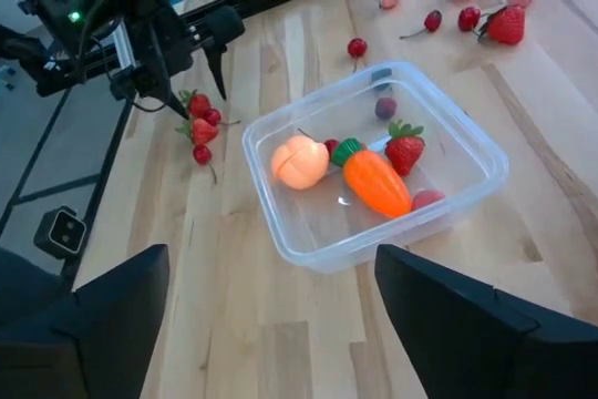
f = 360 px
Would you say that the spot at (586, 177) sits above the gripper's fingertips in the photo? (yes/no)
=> Yes
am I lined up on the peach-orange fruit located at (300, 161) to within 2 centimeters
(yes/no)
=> No
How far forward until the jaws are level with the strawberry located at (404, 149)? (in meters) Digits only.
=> 0.217
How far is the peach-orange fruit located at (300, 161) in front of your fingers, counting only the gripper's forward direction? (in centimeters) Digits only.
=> 23.1
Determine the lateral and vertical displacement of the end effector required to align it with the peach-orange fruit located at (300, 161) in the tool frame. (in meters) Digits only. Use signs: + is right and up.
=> 0.037, -0.029
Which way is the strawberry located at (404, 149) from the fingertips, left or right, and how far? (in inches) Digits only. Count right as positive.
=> 5.0
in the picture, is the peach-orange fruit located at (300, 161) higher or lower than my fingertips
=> Higher
